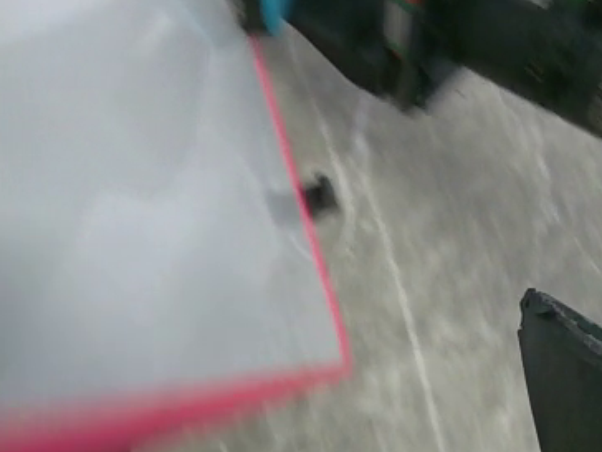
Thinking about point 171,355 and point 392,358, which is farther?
point 392,358

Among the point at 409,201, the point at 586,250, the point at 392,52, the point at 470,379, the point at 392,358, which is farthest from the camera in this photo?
the point at 586,250

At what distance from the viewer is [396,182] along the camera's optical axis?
40.3cm

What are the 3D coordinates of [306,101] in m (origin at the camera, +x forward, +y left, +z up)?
(0.379, -0.004, 0.072)

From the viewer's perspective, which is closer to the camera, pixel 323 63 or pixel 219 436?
pixel 219 436

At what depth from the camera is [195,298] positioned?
28.2 cm

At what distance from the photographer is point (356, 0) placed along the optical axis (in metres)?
0.288

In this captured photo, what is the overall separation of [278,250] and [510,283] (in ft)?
0.645

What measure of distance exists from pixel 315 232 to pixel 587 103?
0.494 feet

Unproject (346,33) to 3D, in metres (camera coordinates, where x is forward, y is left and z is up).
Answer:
(0.302, -0.022, 0.090)

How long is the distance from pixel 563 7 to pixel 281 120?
161 millimetres

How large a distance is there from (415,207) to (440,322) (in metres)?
0.074

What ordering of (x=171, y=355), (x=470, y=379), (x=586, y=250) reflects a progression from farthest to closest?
(x=586, y=250), (x=470, y=379), (x=171, y=355)

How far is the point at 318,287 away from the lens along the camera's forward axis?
0.329 meters

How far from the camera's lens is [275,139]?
349mm

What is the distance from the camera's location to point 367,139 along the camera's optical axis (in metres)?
0.402

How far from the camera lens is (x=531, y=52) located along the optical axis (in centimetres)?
25.9

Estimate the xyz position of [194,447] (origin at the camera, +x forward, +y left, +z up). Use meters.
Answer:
(0.258, 0.041, -0.087)

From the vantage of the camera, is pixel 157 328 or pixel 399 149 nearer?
pixel 157 328

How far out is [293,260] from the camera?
12.79 inches

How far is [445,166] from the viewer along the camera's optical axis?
1.459 ft

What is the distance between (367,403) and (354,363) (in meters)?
0.020
